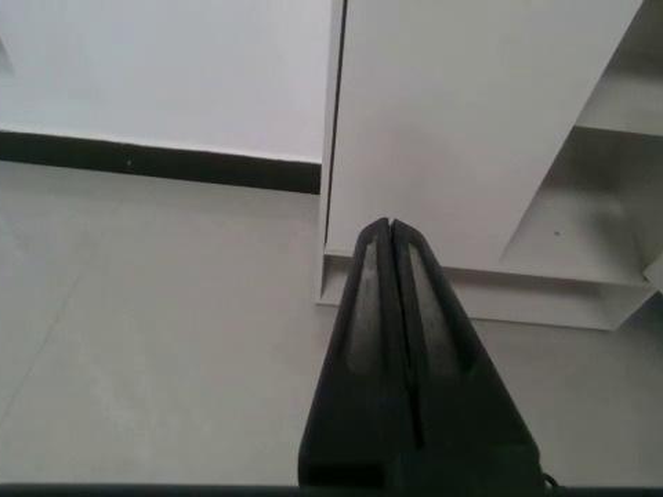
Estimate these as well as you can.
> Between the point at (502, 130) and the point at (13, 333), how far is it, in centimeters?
75.9 cm.
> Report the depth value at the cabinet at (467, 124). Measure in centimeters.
48.9 cm.
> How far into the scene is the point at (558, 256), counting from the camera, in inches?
27.1 in.
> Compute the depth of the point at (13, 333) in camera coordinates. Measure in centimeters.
70.5 cm.
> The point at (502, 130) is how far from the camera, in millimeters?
492 mm.
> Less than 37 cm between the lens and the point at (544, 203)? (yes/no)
No.
